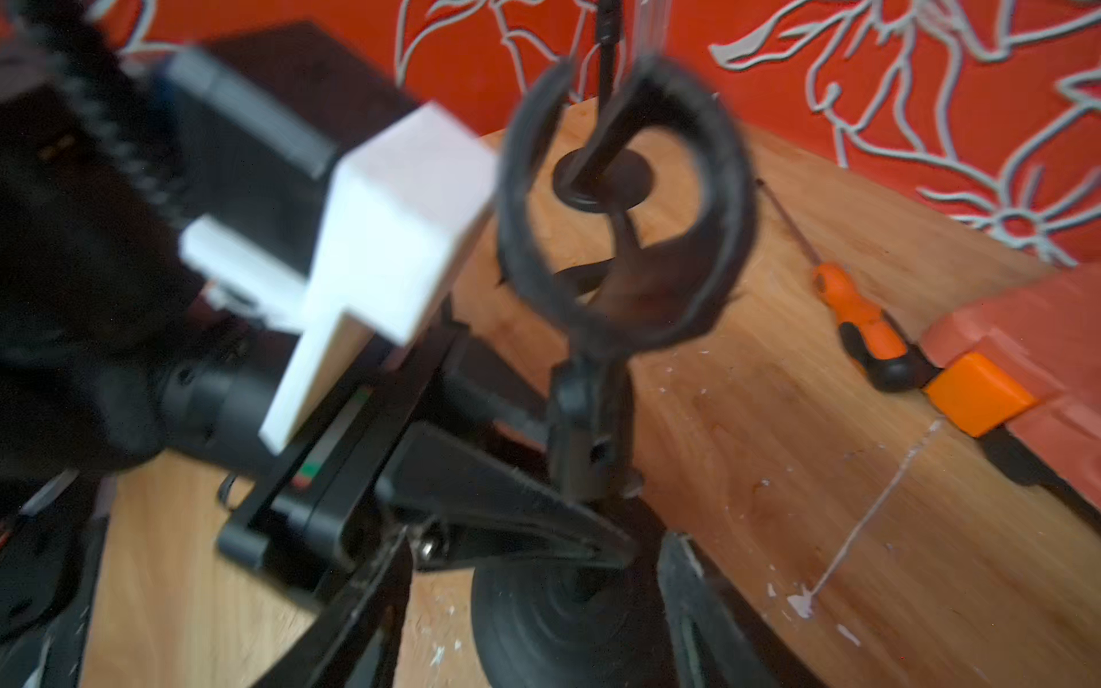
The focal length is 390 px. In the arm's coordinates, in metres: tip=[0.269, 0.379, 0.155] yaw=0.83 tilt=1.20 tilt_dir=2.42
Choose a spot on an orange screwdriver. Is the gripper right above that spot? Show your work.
Orange screwdriver: at (896, 368)
Where the gripper would land: (555, 629)
Offset right in the image ≈ 0.221 m
Offset up in the image ≈ 0.125 m
Image right, in the arm's axes = (cos(yaw), sin(yaw)) = (cos(0.83), sin(0.83)) = (0.675, 0.738)
Image up, in the arm's axes = (-sin(yaw), cos(yaw)) = (-0.738, 0.675)
Move = offset right × image right + offset up × image up = 0.221 × (0.675, 0.738) + 0.125 × (-0.738, 0.675) = (0.057, 0.247) m
Target = tip + move = (0.269, 0.379) + (0.057, 0.247) = (0.326, 0.626) m
Distance to move = √(0.057² + 0.247²) = 0.253 m
Lined up (within 0.02 m)? 0.253 ≥ 0.02, so no
